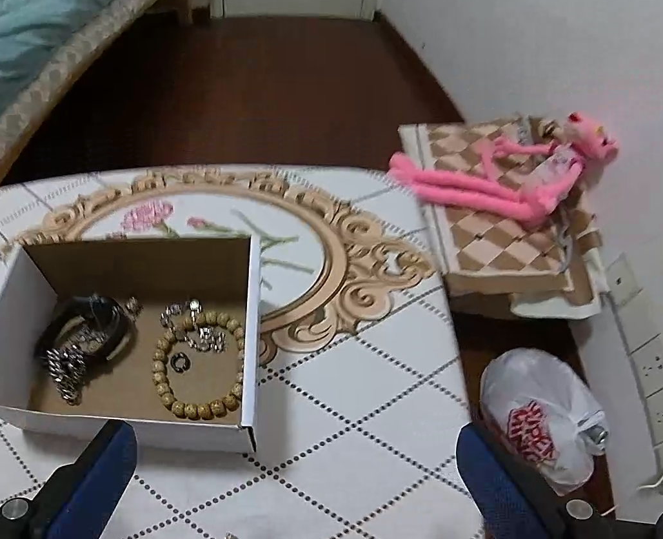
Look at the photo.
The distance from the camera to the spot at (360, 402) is 265 mm.
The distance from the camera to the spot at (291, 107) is 1340 mm.
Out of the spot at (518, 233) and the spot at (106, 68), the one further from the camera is the spot at (106, 68).
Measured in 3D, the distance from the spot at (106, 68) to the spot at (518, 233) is 1849 mm.
